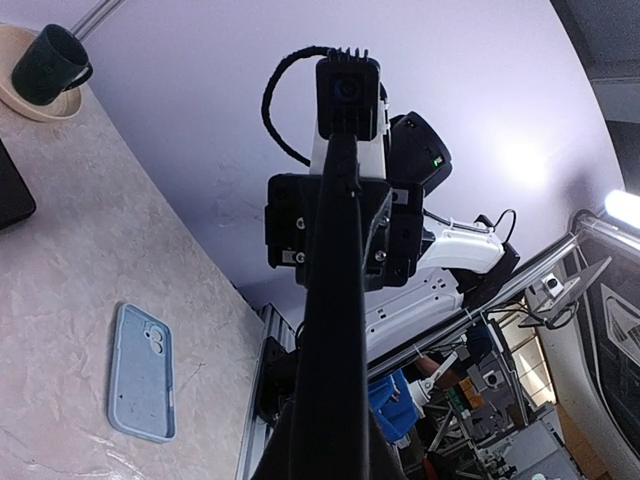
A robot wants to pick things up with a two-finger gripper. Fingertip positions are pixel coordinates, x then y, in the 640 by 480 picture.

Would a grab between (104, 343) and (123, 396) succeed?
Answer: No

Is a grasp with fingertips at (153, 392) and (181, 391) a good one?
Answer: Yes

